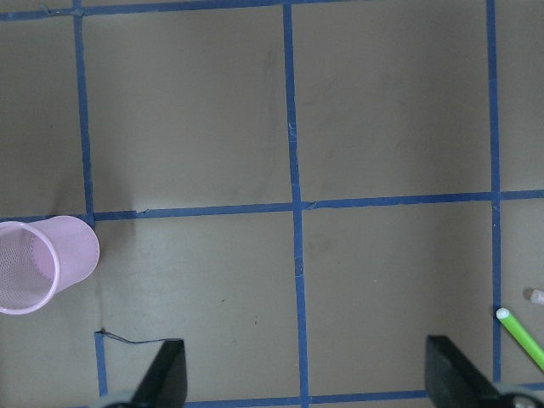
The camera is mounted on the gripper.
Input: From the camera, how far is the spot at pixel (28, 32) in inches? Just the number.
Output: 18.1
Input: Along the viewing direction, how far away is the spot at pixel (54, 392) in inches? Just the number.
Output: 19.1
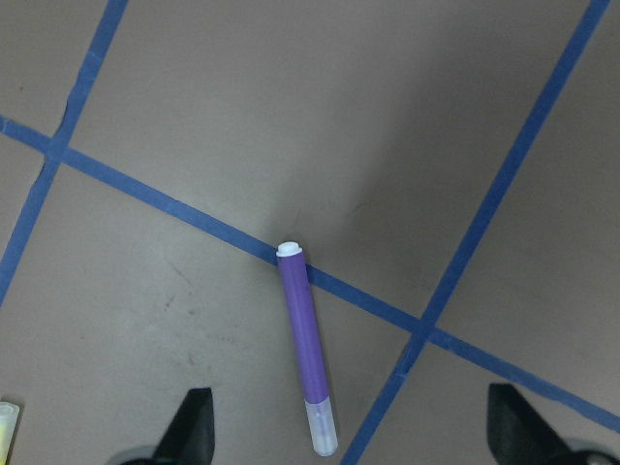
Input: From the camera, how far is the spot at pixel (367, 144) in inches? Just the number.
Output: 10.3
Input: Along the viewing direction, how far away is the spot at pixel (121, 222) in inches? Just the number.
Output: 10.5
